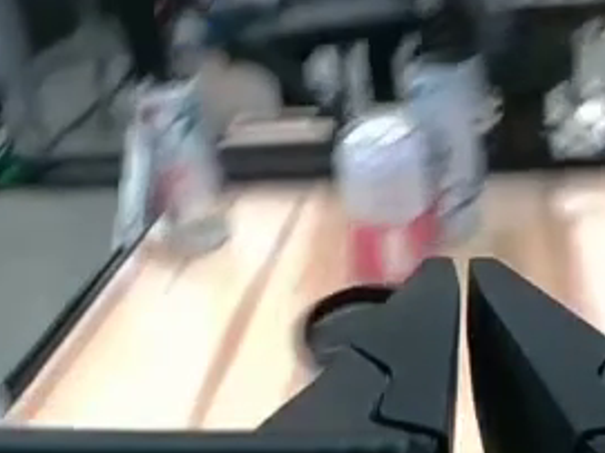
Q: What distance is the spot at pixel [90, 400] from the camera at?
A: About 52.0 centimeters.
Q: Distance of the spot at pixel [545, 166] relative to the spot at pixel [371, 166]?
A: About 26.0 centimeters.
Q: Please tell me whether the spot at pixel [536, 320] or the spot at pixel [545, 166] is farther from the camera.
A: The spot at pixel [545, 166].
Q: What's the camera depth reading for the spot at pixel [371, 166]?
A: About 51.5 centimeters.
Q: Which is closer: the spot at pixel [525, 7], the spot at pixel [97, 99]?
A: The spot at pixel [525, 7].
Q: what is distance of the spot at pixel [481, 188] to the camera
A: About 59.3 centimeters.
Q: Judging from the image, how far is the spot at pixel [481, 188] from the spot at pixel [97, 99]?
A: About 329.9 centimeters.
